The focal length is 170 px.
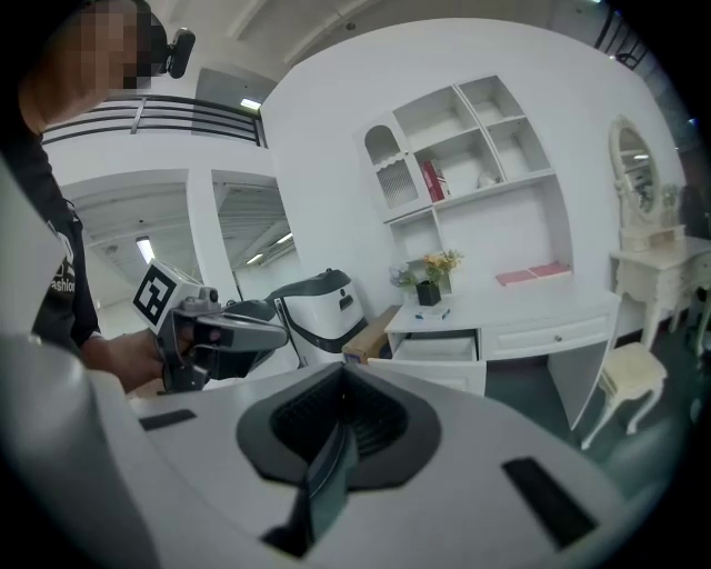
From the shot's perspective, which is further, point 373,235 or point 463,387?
point 373,235

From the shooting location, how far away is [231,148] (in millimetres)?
1282

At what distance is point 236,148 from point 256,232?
2860 mm

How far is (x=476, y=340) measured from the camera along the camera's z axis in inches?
23.53

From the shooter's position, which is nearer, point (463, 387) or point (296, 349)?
point (463, 387)

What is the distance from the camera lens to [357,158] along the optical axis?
3.825ft

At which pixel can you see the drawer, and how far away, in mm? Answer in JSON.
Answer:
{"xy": [438, 350], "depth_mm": 725}

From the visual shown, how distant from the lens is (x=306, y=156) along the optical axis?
1429mm

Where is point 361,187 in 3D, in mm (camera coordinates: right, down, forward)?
(103, -770, 1225)

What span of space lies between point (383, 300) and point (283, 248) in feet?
12.87

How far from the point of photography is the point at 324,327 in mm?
1001

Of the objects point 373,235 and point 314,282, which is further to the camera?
point 373,235

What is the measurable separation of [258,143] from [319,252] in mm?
1877

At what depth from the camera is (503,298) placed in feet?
1.96

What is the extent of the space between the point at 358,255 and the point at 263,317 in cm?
91.9

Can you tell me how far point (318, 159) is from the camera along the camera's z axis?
136.2cm

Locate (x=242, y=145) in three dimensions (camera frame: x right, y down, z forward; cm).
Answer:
(-121.0, -158.4, 138.6)

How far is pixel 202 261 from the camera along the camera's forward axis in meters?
1.07
